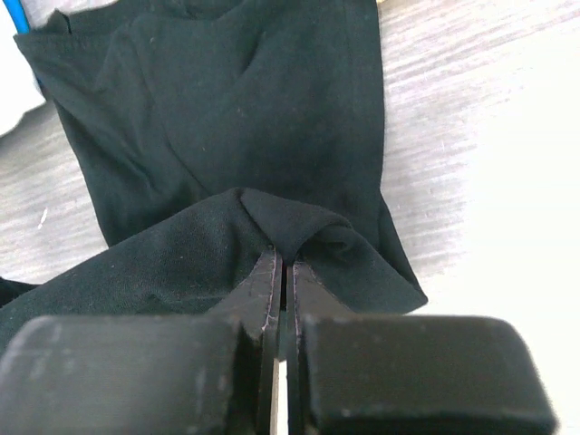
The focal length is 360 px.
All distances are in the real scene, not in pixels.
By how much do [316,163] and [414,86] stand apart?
0.241 ft

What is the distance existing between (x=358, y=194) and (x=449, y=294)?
3.27 inches

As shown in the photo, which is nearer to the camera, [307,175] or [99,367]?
[99,367]

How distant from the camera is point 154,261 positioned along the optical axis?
0.492 feet

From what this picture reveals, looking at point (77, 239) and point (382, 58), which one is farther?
point (77, 239)

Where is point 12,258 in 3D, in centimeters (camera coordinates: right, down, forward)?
(-27.2, 4.1, 34.2)

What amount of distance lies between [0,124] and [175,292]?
25.0 centimetres

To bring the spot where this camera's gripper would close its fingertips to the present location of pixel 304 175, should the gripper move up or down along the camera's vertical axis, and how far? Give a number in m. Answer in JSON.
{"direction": "up", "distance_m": 0.045}

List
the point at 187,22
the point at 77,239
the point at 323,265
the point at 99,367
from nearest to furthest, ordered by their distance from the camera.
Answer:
the point at 99,367 → the point at 323,265 → the point at 187,22 → the point at 77,239

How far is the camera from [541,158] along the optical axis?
19.3cm

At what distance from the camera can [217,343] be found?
0.111 ft

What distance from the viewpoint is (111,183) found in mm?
278

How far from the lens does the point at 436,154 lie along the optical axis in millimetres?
210

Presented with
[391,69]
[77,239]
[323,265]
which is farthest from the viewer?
[77,239]

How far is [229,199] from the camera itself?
0.15 meters

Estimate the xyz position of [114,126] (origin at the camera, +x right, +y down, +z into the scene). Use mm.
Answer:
(-135, -69, 270)

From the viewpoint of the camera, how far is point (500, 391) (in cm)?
3.0

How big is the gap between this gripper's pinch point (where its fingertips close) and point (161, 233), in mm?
55

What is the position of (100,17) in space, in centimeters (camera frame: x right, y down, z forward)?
(-14.6, -15.3, 26.9)

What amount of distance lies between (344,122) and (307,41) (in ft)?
0.19

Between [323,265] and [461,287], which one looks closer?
[323,265]

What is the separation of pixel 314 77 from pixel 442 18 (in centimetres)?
7.9

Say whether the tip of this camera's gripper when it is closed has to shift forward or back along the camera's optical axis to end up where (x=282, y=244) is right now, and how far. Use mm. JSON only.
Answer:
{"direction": "back", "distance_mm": 22}

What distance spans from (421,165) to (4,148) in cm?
36.6

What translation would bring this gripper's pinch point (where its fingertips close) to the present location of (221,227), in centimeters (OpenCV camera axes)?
(-2.7, -1.3, 0.0)

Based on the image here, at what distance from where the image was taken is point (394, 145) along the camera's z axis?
21.7cm

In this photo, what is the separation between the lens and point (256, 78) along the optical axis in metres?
0.23
